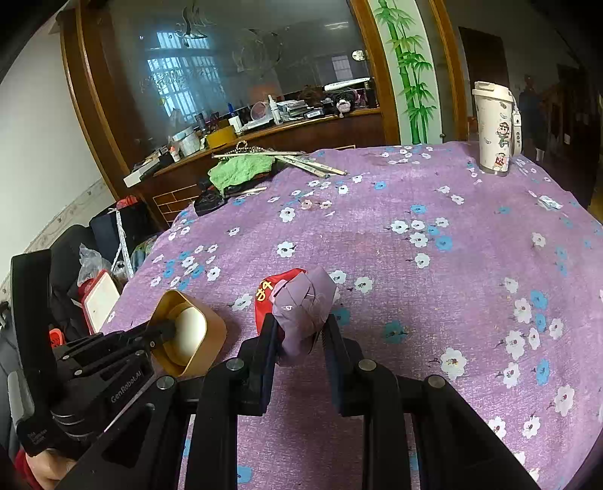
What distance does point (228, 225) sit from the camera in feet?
1.27

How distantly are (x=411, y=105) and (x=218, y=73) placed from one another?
75.3 centimetres

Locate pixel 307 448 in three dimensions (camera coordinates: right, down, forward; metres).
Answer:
(0.007, 0.130, 0.121)

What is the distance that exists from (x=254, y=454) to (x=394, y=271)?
0.21 m

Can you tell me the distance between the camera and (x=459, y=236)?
22.7cm

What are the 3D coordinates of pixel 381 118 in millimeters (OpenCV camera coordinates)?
(257, -432, 579)

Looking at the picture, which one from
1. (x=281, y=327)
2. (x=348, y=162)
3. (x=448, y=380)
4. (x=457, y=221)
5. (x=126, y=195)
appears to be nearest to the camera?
(x=281, y=327)

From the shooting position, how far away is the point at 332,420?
5.25 inches

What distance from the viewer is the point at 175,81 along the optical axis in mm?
705

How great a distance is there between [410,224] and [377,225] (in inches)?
1.71

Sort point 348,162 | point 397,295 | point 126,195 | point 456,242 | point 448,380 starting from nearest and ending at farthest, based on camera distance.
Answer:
point 448,380, point 397,295, point 456,242, point 348,162, point 126,195

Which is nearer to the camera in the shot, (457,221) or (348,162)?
(457,221)

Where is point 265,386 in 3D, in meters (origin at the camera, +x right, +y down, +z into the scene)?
(-0.011, 0.045, 0.072)

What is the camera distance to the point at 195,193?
33.96 inches

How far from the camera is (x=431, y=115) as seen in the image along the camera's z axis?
619 mm

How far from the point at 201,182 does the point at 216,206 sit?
0.12 metres

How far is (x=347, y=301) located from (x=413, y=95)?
32.31 inches

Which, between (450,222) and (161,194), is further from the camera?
(161,194)

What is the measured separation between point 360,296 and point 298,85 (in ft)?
2.63

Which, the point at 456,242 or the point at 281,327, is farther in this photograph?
the point at 456,242

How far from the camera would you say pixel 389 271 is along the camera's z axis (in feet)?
0.73

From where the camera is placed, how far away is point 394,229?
0.27 m

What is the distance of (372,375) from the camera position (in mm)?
69
